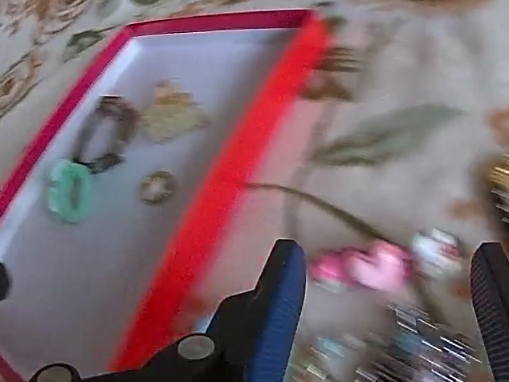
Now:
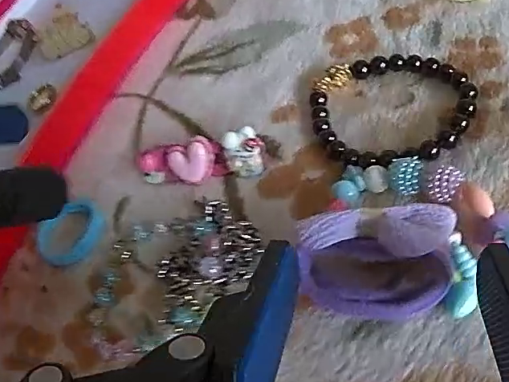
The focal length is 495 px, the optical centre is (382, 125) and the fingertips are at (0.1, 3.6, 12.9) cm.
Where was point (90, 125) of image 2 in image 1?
[226, 220]
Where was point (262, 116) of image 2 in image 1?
[438, 212]
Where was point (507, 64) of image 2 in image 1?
out of view
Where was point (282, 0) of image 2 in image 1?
[427, 81]
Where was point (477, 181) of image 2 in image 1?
out of view
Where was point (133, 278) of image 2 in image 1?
out of view
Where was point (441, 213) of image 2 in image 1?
out of view
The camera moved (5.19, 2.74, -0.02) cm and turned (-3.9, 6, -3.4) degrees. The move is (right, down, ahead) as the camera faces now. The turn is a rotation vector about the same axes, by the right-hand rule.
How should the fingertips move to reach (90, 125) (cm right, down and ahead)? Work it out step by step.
Same point in image 1: (226, 220)
Lens distortion: too large to triangulate
Estimated depth ≈ 23.1 cm
Right of the camera ≈ -15.6 cm
Down from the camera ≈ 0.0 cm
Offset = (right, down, depth) - fingertips = (-15.6, 0.0, 23.1) - (0.1, 3.6, 12.9) = (-15.7, -3.6, 10.2) cm
If I closed now, would that point be between the fingertips? no
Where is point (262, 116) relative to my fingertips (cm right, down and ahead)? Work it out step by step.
Same point in image 1: (438, 212)
Lens distortion: small
Without the rotation = (438, 212) rotated by (3.9, -6, 3.4) degrees = (381, 179)
Disparity in x = 381 - 262 = 119 px
Pixels from centre = 381 - 382 = -1 px
Depth = (focal length * move right - pixels from centre * move ahead) / disparity = (495 * 5.19 - (-1) * (-0.02)) / 119 = (2569.05 - 0.02) / 119 = 2569.03 / 119 = 21.6 cm
Right of the camera ≈ -5.4 cm
Down from the camera ≈ -0.4 cm
Offset = (right, down, depth) - fingertips = (-5.4, -0.4, 21.6) - (0.1, 3.6, 12.9) = (-5.5, -4.0, 8.7) cm
If I closed now, would that point be between the fingertips? no
